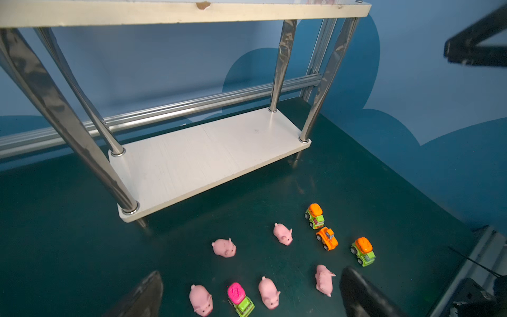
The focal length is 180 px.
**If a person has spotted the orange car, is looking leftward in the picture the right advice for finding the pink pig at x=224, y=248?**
yes

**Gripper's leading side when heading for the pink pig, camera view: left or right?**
left

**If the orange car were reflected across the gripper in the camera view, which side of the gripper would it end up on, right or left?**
left

